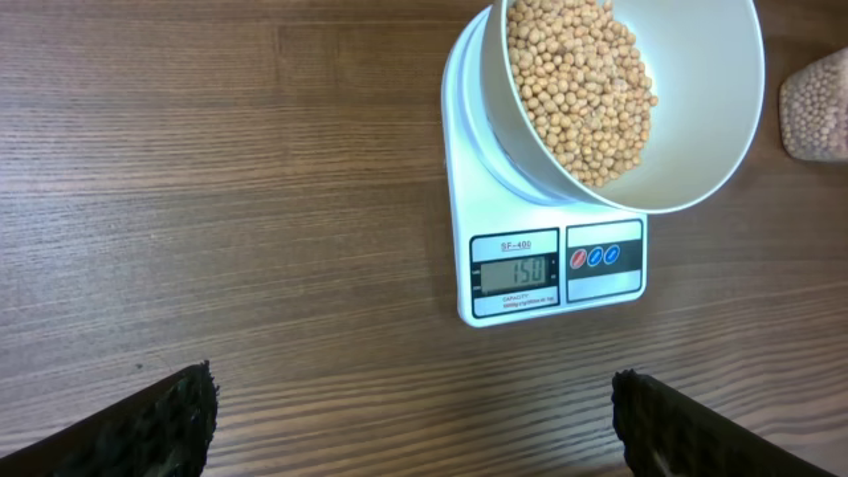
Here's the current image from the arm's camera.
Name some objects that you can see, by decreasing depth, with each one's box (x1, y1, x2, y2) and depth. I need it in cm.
- clear plastic container: [779, 48, 848, 163]; 35.6 cm
- white kitchen scale: [443, 9, 647, 327]; 28.7 cm
- white bowl: [481, 0, 765, 213]; 26.4 cm

